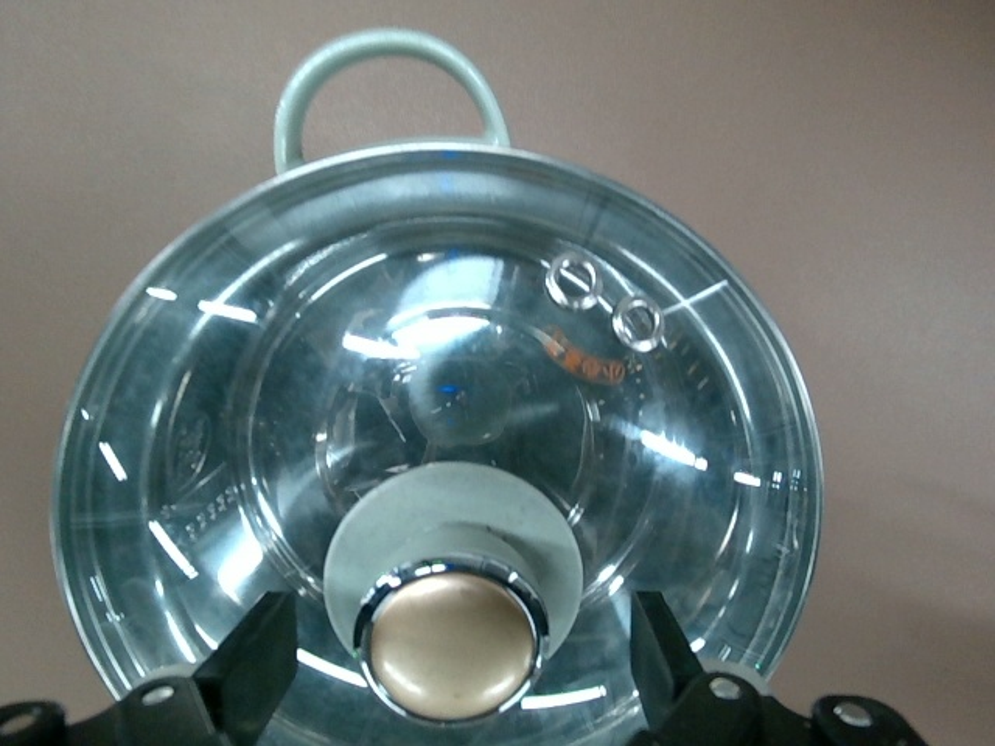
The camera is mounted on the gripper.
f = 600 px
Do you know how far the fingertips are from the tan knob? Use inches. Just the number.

1.2

